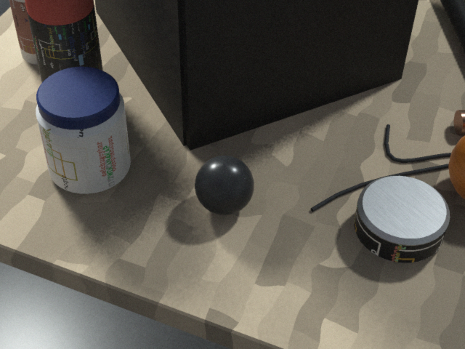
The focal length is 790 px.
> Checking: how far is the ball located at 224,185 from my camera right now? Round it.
Approximately 73 cm
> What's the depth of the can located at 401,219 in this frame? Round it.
Approximately 72 cm
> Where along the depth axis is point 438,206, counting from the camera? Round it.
Approximately 73 cm
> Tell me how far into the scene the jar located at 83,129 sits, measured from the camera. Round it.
Approximately 72 cm
